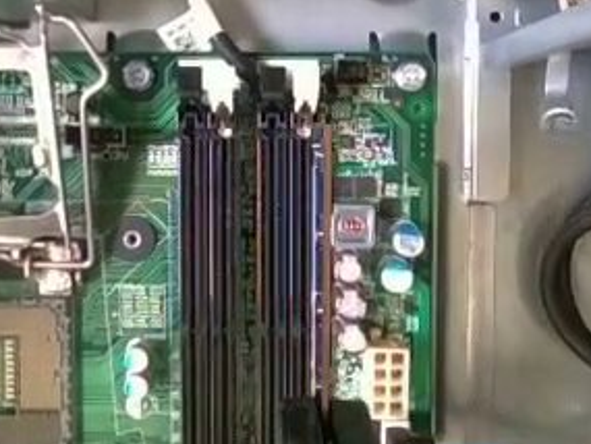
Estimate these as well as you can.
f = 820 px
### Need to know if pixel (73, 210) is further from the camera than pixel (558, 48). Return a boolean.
True

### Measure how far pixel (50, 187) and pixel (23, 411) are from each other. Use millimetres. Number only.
61

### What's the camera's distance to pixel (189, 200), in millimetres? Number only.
213

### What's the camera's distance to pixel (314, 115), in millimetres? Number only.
212

